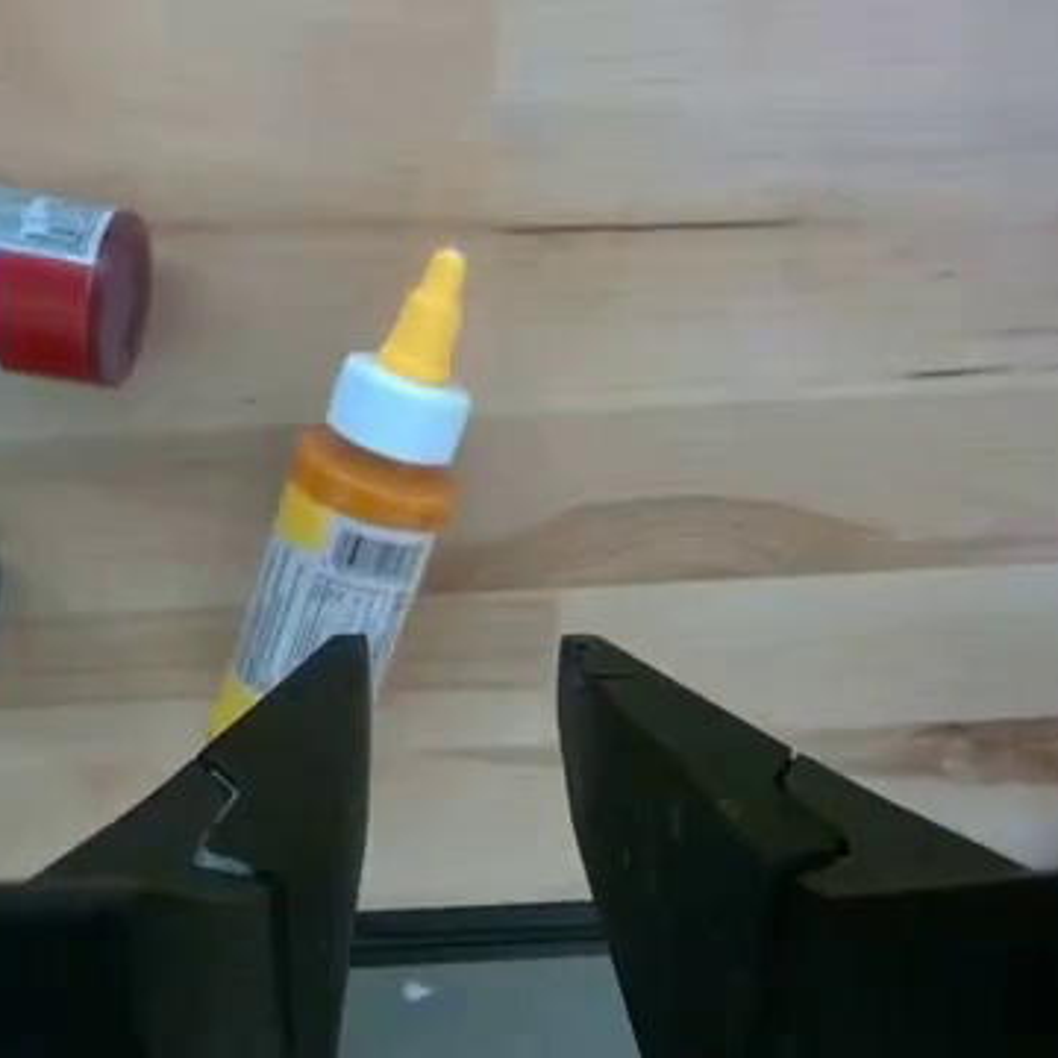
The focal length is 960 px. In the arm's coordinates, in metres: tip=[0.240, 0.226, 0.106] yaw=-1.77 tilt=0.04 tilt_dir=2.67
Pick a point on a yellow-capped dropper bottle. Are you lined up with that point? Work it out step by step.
Yellow-capped dropper bottle: pixel (348, 530)
Where the gripper would land: (450, 446)
Error right in the image ~ -0.020 m
Error up in the image ~ -0.015 m
Image right, in the arm's axes = (cos(yaw), sin(yaw)) = (cos(-1.77), sin(-1.77)) = (-0.198, -0.980)
Image up, in the arm's axes = (-sin(yaw), cos(yaw)) = (0.980, -0.198)
Move = error right * image right + error up * image up = -0.020 * (-0.198, -0.980) + (-0.015) * (0.980, -0.198) = (-0.011, 0.023) m
Goal = tip + move = (0.240, 0.226) + (-0.011, 0.023) = (0.229, 0.249) m
Length of the move = sqrt((-0.011)**2 + 0.023**2) = 0.025 m
Lined up (within 0.02 m)? 0.025 >= 0.02, so no
